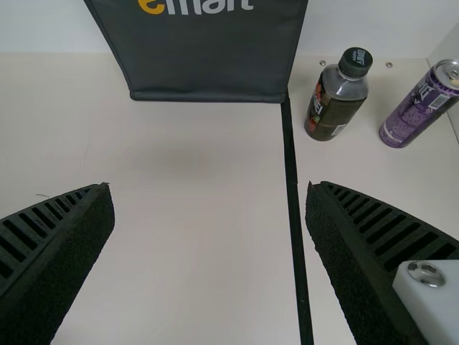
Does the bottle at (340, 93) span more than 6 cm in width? Yep
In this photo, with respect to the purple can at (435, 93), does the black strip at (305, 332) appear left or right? Left
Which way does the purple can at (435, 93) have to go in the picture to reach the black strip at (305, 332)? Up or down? Down
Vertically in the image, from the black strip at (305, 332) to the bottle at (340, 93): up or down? Up
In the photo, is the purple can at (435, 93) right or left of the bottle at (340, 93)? Right
